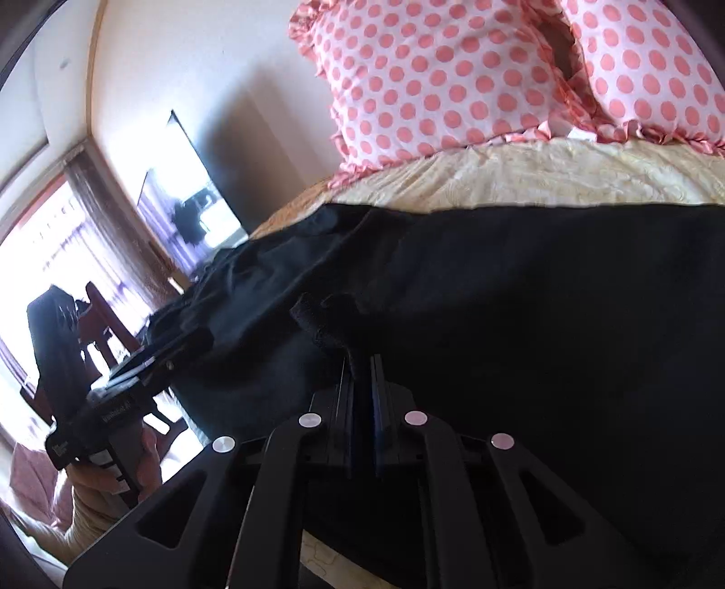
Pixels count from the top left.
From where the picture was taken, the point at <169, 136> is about 69.7cm away.
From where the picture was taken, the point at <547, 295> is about 11.3cm away.
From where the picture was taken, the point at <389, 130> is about 40.8cm away.
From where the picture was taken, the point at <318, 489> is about 9.5cm away.
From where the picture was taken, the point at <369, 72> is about 36.5cm away.
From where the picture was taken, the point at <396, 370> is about 12.9cm away.
